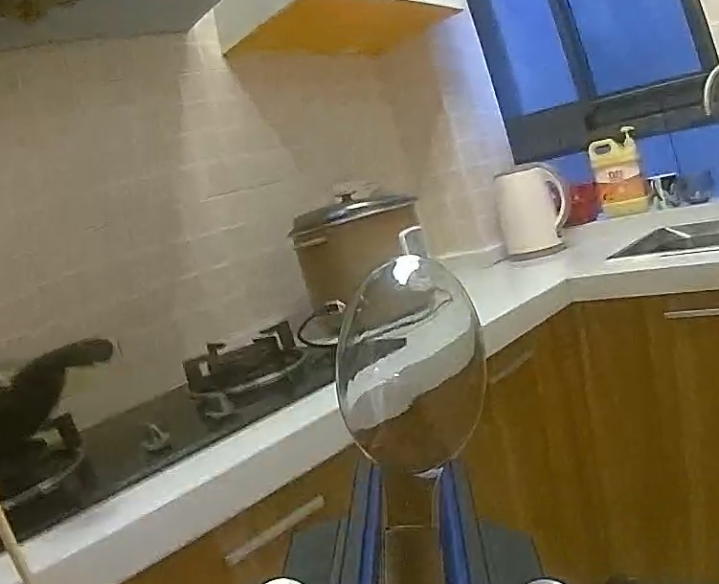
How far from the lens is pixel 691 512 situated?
101.5 centimetres

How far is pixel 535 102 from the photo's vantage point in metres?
1.740

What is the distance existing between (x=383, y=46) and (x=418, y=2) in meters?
0.319

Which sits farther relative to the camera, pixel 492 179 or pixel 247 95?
pixel 492 179

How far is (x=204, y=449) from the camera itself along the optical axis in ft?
2.140

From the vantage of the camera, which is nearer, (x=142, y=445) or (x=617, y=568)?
(x=142, y=445)

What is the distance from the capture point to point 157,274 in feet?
3.862

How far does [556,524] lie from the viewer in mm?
1023

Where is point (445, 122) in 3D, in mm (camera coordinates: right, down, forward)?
(234, -479, 1596)

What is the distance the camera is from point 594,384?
1119mm

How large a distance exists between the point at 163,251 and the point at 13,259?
1.062 ft

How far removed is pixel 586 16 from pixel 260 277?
1204 millimetres

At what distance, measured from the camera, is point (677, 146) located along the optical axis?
1431 mm

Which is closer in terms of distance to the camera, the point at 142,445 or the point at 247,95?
the point at 142,445

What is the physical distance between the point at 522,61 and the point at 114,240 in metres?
1.333

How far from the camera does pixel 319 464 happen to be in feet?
2.174

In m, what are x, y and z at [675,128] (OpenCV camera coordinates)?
(0.859, -0.471, 1.422)
